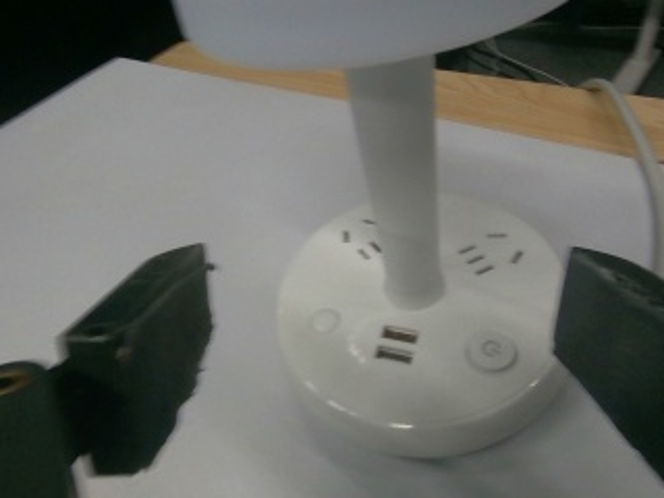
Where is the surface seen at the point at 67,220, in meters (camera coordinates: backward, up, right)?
(-0.314, 0.019, -0.184)

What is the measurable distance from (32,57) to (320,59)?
23.88 inches

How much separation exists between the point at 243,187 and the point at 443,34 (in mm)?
241

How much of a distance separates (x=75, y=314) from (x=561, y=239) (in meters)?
0.260

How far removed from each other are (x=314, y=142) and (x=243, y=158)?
0.052 meters

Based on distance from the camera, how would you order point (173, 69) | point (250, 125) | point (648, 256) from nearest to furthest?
point (648, 256)
point (250, 125)
point (173, 69)

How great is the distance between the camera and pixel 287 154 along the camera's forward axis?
1.032 feet

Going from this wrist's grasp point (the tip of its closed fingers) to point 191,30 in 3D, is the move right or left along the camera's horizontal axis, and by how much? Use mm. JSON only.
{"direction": "left", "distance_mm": 38}

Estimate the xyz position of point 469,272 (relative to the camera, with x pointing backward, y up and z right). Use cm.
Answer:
(-17.8, -0.9, 5.5)

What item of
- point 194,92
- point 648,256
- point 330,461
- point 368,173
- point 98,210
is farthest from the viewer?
point 194,92

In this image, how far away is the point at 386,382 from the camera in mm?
155

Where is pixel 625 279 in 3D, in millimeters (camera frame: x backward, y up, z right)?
(-78, -5, 52)

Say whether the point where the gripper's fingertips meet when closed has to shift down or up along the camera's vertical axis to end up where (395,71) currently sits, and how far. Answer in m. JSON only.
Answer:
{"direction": "up", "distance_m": 0.049}

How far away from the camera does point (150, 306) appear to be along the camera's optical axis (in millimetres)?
69

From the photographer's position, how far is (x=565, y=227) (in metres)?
0.223

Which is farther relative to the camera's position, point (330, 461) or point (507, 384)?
point (330, 461)

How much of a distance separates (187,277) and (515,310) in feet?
0.407

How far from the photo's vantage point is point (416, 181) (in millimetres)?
132

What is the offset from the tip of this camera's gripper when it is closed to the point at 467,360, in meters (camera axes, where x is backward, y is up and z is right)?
(-0.042, -0.032, 0.036)

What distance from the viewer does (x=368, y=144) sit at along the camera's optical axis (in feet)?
0.414

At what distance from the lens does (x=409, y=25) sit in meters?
0.069

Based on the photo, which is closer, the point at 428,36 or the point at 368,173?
the point at 428,36

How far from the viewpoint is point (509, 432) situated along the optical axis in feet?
0.483

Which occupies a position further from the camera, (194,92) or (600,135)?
(194,92)

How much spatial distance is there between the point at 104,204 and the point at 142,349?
29.0 centimetres

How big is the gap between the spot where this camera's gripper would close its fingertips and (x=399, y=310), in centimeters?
6.5

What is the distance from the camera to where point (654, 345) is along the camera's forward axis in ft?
0.226
